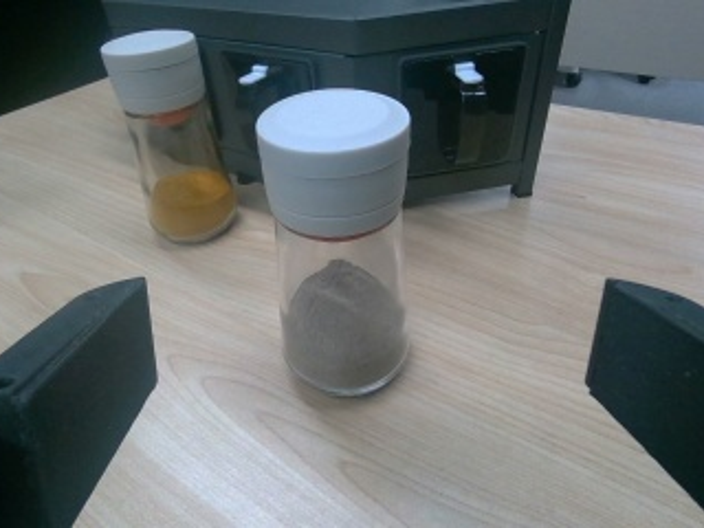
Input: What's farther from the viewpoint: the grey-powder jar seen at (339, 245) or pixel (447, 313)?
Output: Pixel (447, 313), by depth.
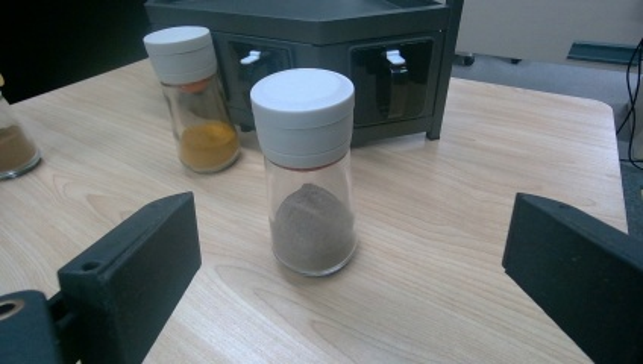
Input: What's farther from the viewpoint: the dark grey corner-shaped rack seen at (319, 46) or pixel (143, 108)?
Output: Pixel (143, 108), by depth.
